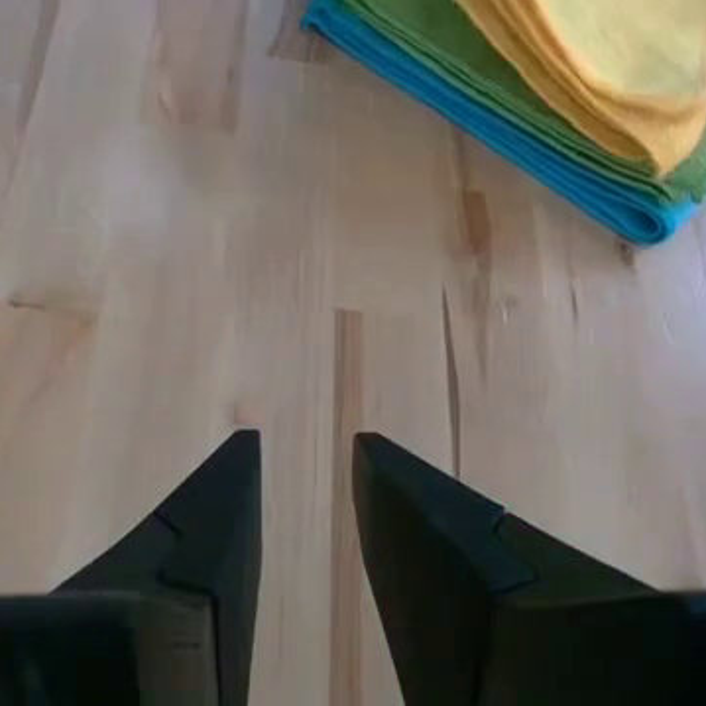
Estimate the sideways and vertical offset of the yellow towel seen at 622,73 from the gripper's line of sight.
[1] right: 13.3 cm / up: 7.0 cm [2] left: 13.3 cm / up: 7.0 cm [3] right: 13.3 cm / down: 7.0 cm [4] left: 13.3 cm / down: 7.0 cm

1

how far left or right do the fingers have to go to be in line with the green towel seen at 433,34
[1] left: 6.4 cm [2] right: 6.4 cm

2

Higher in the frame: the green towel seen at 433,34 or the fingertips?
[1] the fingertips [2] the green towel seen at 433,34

2

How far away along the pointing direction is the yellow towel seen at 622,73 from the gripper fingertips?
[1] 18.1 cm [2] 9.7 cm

1

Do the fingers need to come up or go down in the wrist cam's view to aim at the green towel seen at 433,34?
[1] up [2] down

1

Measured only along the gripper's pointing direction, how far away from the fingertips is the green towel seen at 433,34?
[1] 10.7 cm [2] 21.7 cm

2

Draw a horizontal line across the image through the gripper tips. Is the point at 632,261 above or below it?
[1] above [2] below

1

